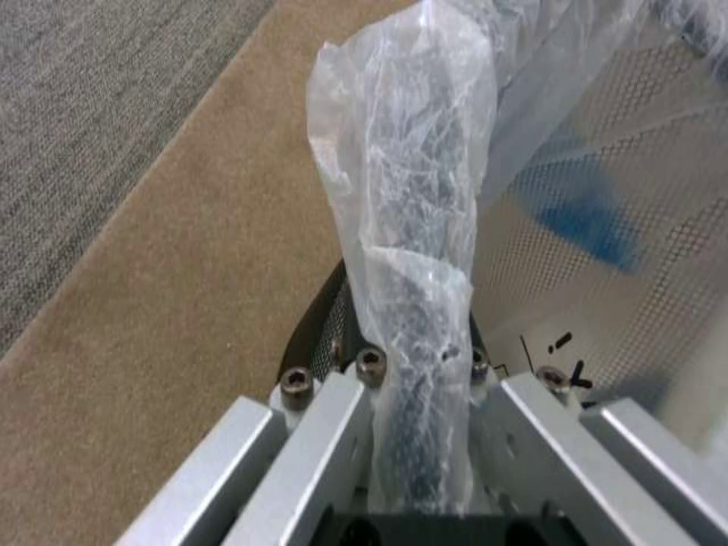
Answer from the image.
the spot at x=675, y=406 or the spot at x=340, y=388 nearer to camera the spot at x=340, y=388
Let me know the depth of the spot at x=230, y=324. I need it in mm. about 399 millimetres
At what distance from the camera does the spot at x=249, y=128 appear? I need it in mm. about 493 millimetres
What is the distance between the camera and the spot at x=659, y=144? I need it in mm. about 171 millimetres
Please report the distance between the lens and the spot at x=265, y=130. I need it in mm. about 499 millimetres
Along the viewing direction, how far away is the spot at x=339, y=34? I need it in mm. about 606 millimetres
